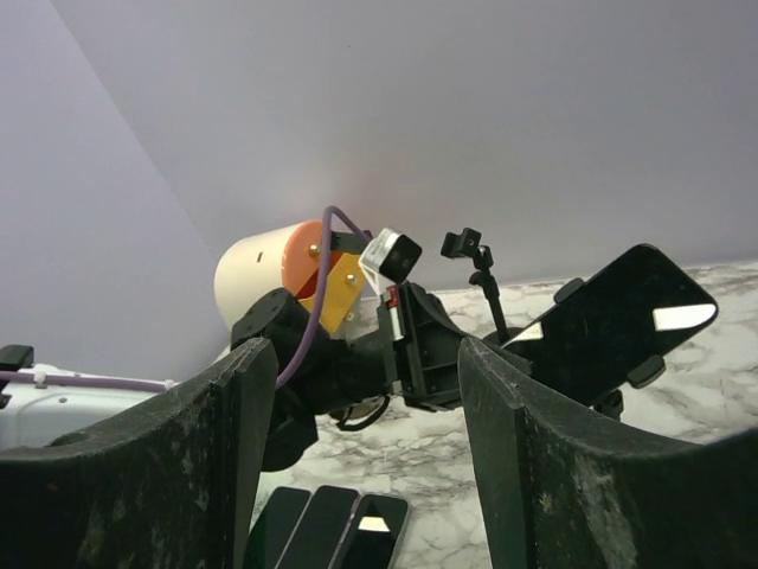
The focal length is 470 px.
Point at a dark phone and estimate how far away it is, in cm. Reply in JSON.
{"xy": [641, 307], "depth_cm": 30.8}
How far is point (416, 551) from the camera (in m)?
0.526
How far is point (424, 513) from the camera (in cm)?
56.2
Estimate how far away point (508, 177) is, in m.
0.793
